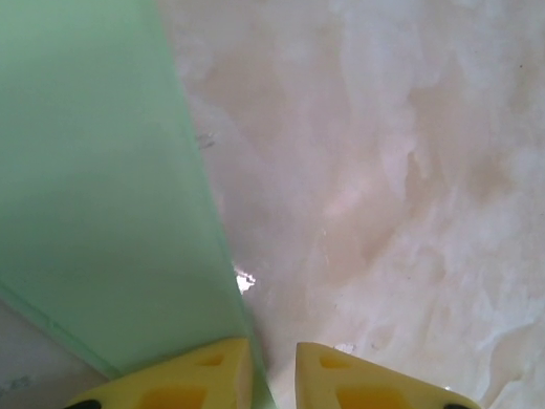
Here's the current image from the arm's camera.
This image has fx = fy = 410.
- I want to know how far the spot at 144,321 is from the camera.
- 8.0 centimetres
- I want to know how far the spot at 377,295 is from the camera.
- 11.9 centimetres
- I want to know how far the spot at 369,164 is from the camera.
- 11.2 centimetres
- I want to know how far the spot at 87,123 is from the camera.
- 7.2 centimetres
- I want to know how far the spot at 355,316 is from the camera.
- 11.4 centimetres
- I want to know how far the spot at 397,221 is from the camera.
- 12.1 centimetres
